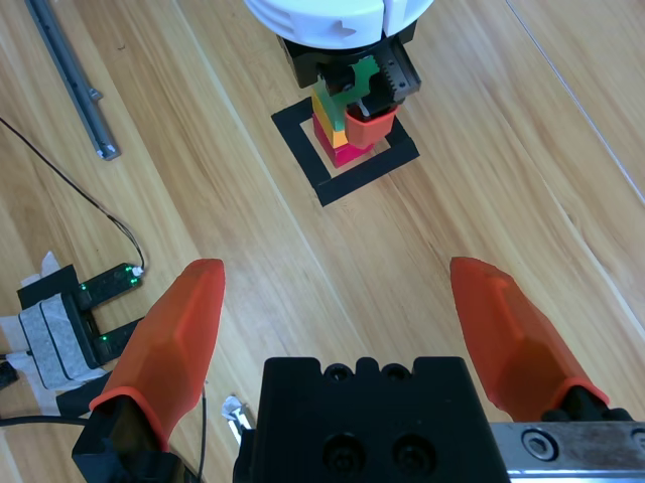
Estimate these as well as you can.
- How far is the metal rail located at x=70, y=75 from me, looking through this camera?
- The metal rail located at x=70, y=75 is at a depth of 369 millimeters.
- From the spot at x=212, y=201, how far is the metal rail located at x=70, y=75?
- Between the spot at x=212, y=201 and the metal rail located at x=70, y=75, the distance is 182 millimeters.
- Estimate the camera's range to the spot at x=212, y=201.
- The spot at x=212, y=201 lies at roughly 365 millimeters from the camera.
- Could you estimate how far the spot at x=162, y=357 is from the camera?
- The z-distance from the camera to the spot at x=162, y=357 is 98 millimeters.
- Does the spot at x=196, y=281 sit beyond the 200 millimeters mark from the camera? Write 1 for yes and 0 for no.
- 0
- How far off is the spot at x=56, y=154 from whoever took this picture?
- Seen from the camera, the spot at x=56, y=154 lies at a depth of 374 millimeters.
